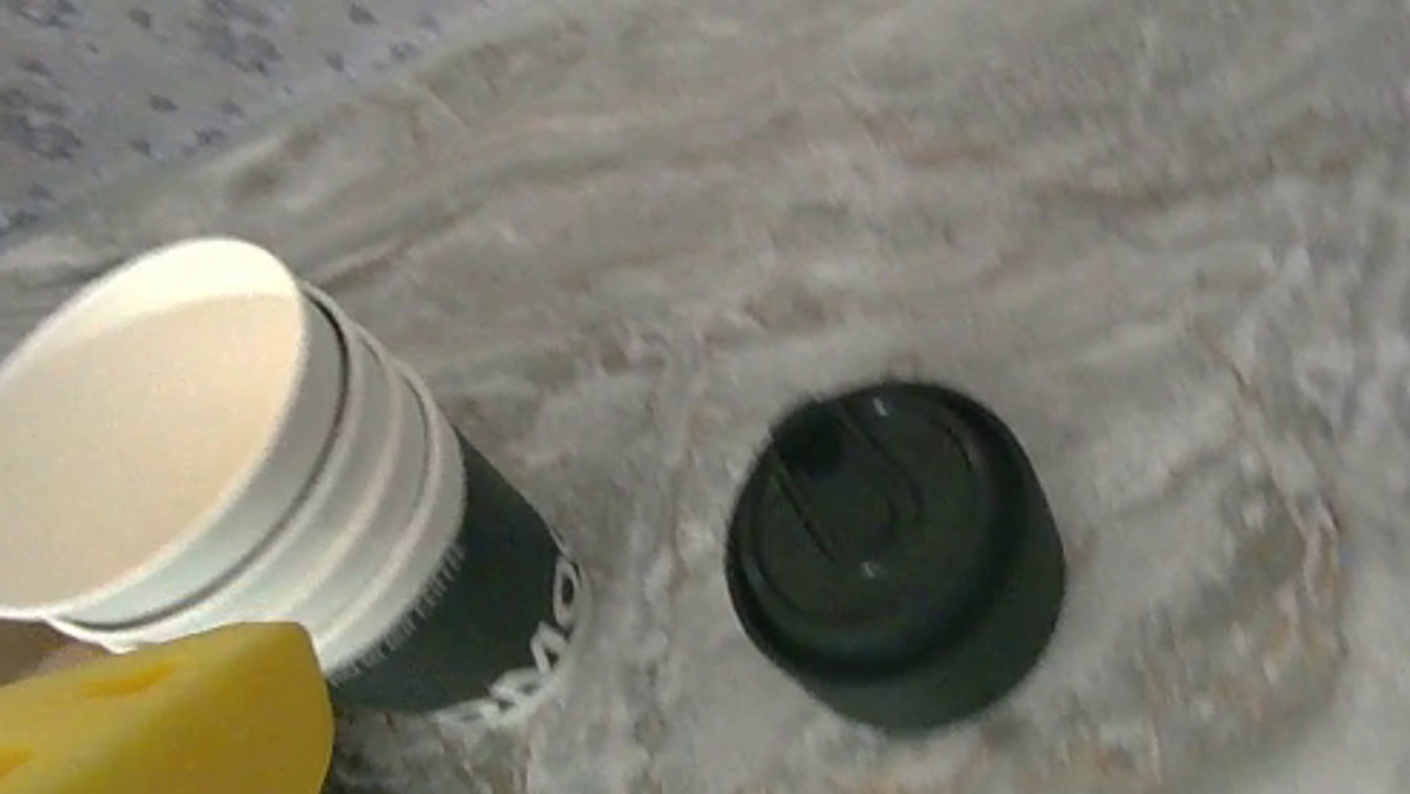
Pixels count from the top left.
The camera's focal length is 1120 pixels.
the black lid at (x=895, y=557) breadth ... 8.7 centimeters
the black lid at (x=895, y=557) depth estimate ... 28.4 centimeters
